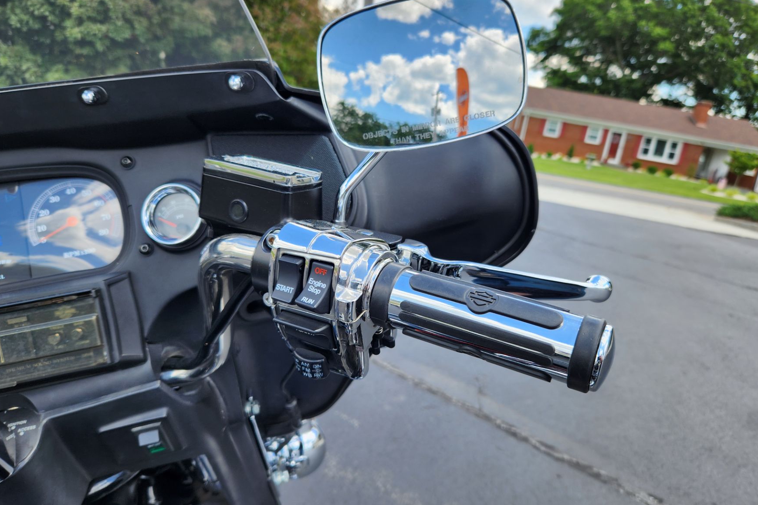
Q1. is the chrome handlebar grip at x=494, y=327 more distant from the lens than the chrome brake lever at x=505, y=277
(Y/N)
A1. N

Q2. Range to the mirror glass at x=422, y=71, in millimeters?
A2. about 453mm

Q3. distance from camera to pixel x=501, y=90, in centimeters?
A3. about 46.5cm

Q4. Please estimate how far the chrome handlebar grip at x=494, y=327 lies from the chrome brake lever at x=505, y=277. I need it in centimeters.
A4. about 6.2cm

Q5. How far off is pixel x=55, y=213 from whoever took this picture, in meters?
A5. about 0.519m

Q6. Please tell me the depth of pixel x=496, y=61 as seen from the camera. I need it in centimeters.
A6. about 45.8cm

